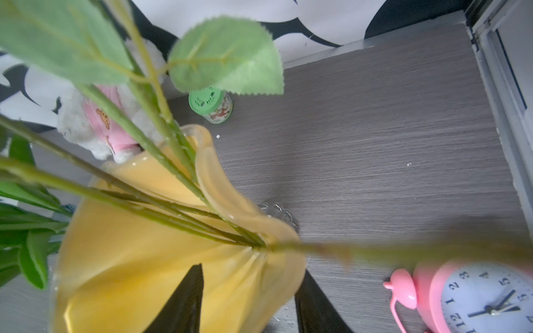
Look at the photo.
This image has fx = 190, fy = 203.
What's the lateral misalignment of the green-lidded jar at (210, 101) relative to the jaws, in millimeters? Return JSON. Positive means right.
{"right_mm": -85}
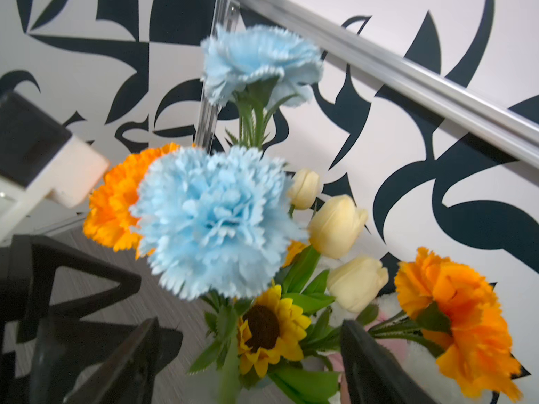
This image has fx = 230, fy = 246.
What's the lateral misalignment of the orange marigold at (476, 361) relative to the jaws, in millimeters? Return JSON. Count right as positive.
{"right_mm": 110}
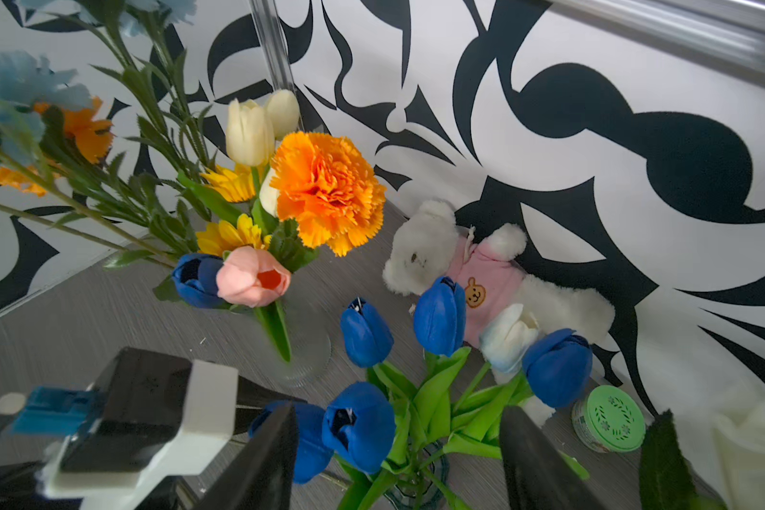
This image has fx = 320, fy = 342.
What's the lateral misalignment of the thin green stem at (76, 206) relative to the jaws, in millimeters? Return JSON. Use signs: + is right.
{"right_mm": -218}
